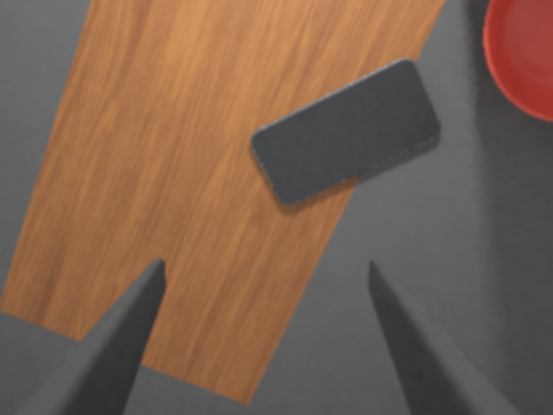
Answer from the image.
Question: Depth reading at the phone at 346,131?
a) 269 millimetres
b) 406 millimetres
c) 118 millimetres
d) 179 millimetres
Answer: b)

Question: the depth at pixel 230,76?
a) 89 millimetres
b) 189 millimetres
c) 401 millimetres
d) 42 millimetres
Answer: c)

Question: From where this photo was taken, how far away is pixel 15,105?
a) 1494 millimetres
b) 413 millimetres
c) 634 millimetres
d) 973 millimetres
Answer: b)

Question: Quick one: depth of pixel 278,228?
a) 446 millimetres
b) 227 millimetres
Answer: a)

